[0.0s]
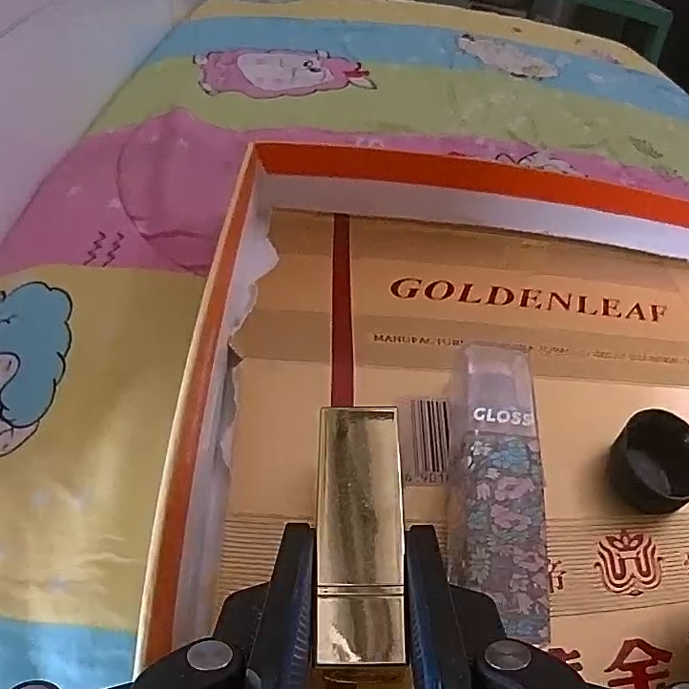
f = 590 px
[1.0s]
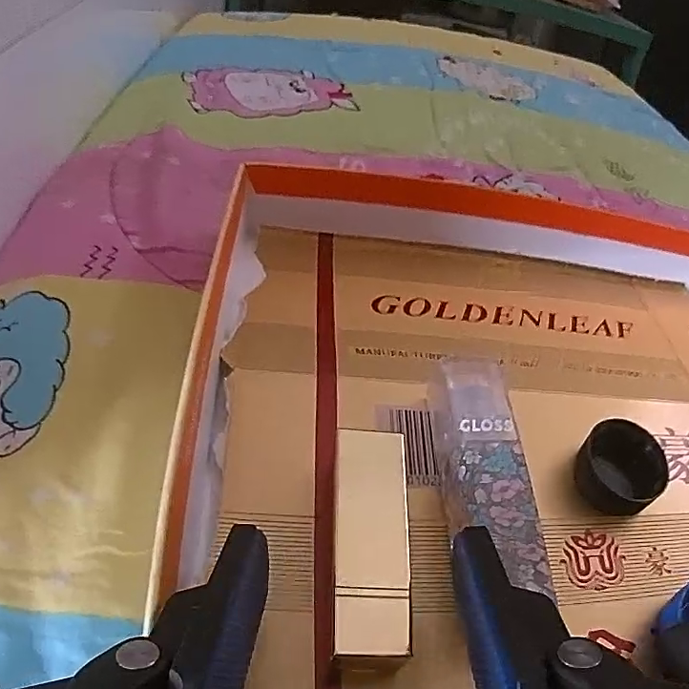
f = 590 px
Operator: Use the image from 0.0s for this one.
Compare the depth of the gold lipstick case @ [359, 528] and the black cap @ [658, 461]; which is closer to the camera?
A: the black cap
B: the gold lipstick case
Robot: B
